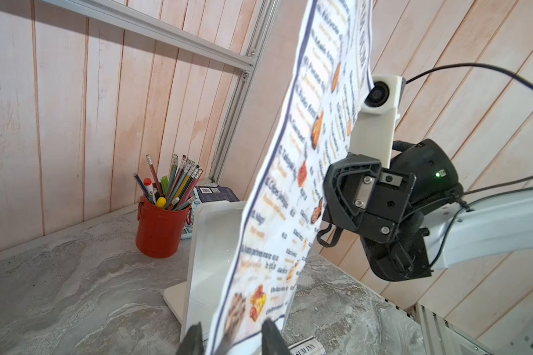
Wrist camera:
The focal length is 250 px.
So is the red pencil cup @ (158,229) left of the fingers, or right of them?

left

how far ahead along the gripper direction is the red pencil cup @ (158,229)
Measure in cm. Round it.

33 cm

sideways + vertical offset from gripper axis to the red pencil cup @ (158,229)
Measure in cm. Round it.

14 cm to the left and 18 cm down

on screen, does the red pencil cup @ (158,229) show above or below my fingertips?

above

